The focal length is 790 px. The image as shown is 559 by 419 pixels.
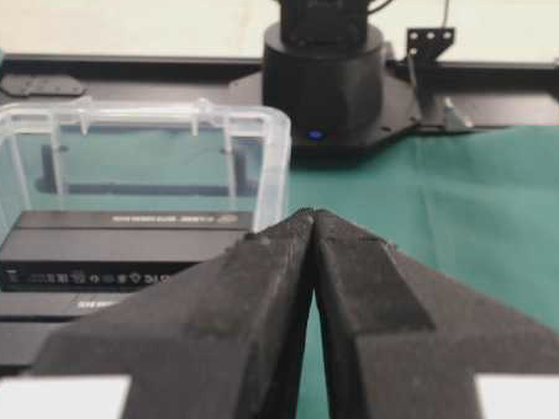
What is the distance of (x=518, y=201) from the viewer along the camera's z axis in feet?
2.229

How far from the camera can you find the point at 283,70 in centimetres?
74.8

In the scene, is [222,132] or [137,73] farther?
[137,73]

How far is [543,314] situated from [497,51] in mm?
1945

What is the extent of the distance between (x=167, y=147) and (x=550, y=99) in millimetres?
505

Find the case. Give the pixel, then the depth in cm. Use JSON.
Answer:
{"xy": [274, 137], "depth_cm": 46.4}

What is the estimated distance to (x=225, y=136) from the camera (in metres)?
0.507

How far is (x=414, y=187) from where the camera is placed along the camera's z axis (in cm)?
70.0

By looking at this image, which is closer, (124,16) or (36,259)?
(36,259)

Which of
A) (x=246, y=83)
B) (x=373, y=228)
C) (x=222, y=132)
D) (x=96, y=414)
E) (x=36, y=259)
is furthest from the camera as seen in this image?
(x=246, y=83)

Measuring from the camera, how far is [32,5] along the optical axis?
2796 mm

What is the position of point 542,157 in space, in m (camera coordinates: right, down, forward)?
(0.247, -0.049, 0.730)

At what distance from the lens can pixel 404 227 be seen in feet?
2.128

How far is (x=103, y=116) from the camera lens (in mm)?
506

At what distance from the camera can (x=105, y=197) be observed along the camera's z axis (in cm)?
54.4

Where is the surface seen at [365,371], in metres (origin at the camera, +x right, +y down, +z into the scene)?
(0.009, 0.017, 0.081)

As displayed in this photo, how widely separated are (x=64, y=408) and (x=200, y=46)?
2.468 metres

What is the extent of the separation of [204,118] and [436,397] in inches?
17.20
